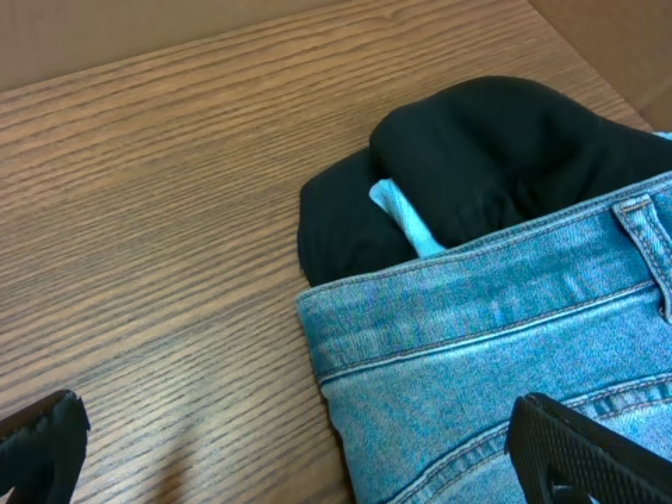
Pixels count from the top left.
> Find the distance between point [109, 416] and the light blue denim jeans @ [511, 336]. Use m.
0.166
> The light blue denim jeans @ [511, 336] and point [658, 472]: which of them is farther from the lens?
light blue denim jeans @ [511, 336]
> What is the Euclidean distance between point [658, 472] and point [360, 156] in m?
0.201
